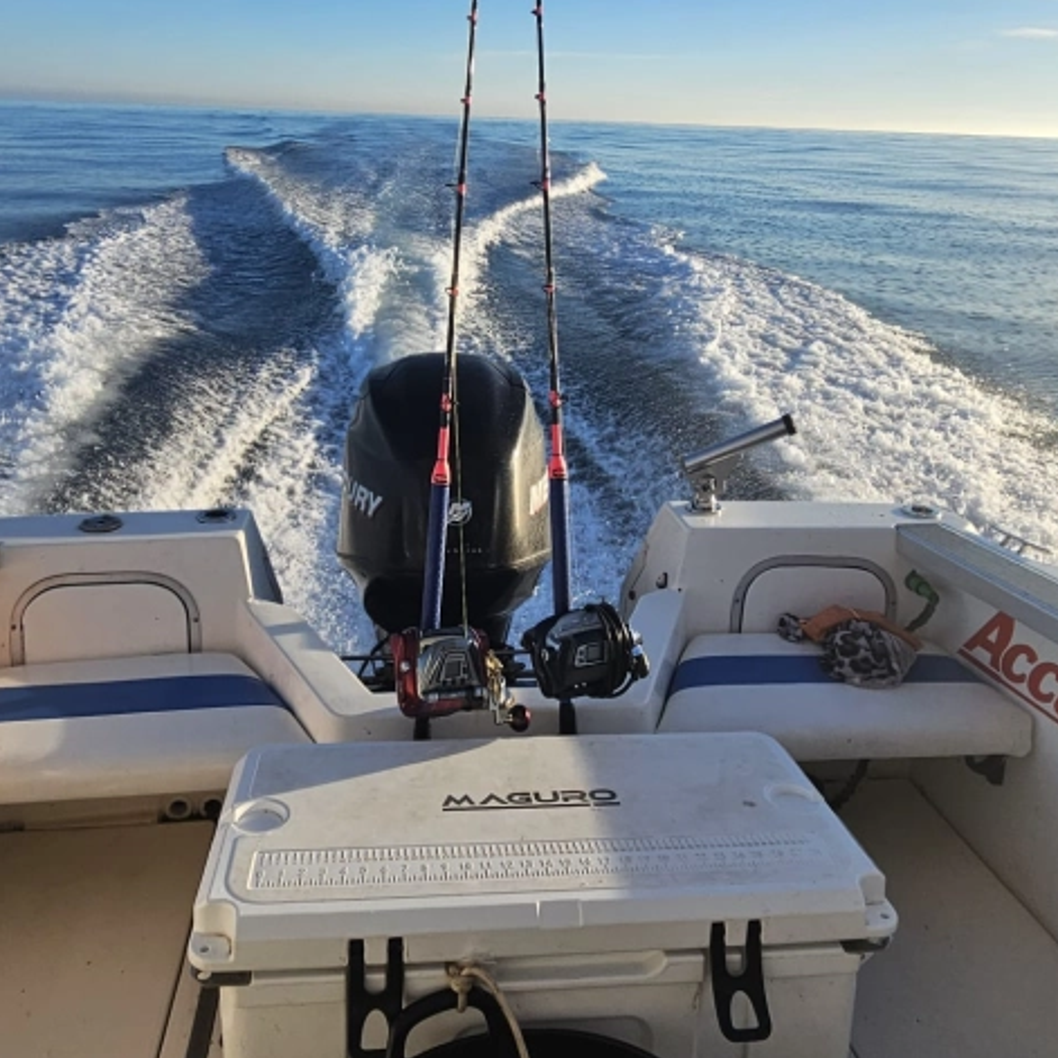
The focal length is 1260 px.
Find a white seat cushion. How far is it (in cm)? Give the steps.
Location: (843, 708)
Opposite edges: (672, 681), (1032, 726)
Size in pixels = sqrt((1032 - 672)^2 + (726 - 681)^2) = 363 px
Actual size: about 61.6 cm
Distance from the camera = focal length * actual size / size in pixels = 1260 * 61.6 / 363 = 213.8 cm
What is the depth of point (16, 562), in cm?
233.0
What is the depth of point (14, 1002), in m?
1.88
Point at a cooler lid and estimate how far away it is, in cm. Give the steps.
Location: (529, 847)
Opposite edges: (212, 854), (852, 841)
Size in pixels = sqrt((852 - 212)^2 + (854 - 841)^2) = 640 px
Actual size: about 71.1 cm
Distance from the camera = focal length * actual size / size in pixels = 1260 * 71.1 / 640 = 140.0 cm
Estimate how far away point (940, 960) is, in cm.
197.1
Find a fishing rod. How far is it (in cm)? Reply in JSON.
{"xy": [430, 645], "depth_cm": 177.3}
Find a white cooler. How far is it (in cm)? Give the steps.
Location: (546, 908)
Opposite edges: (196, 901), (890, 928)
Size in pixels = sqrt((890 - 196)^2 + (928 - 901)^2) = 695 px
Actual size: about 75.6 cm
Distance from the camera = focal length * actual size / size in pixels = 1260 * 75.6 / 695 = 137.1 cm
